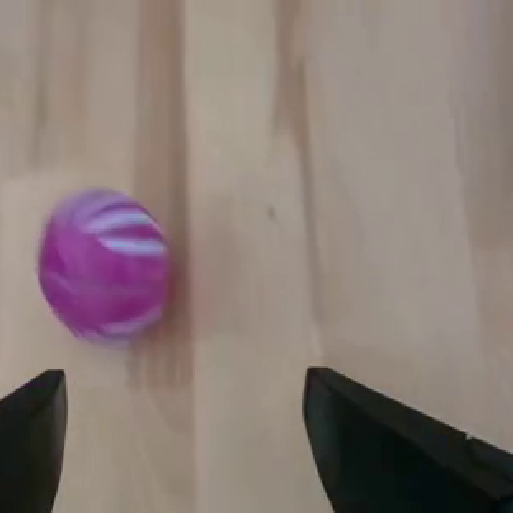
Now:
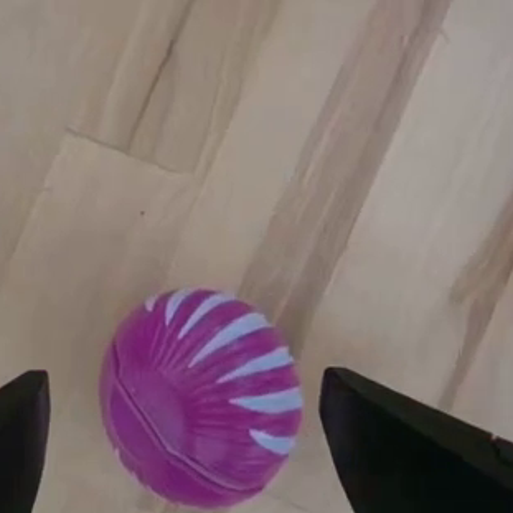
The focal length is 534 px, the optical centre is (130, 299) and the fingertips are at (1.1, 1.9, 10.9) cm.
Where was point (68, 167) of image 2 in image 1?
[10, 198]
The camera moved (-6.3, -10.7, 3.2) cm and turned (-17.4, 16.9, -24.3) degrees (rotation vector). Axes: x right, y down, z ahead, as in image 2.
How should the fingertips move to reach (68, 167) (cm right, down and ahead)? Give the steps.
Same point in image 1: (10, 198)
Lens distortion: small
With the camera's turn undone = (10, 198) rotated by (17.4, -16.9, 24.3) degrees = (-90, -98)
Shift in y = -98 - 167 = -265 px
Pixels from centre = -98 - 299 = -397 px
Depth = (focal length * move down - pixels from centre * move ahead) / shift = (534 * (-10.7) - (-397) * 3.2) / (-265) = (-5713.8 - (-1270.4)) / (-265) = -4443.4 / (-265) = 16.8 cm
Right of the camera = (x - centre x) * depth / focal length = (68 - 130) * 16.8 / 534 = -2.0 cm
Down from the camera = (y - centre y) * depth / focal length = (167 - 299) * 16.8 / 534 = -4.2 cm
From the fingertips = (right, down, depth) - fingertips = (-2.0, -4.2, 16.8) - (1.1, 1.9, 10.9) = (-3.1, -6.1, 5.9) cm
Is that point where the fingertips would close? no
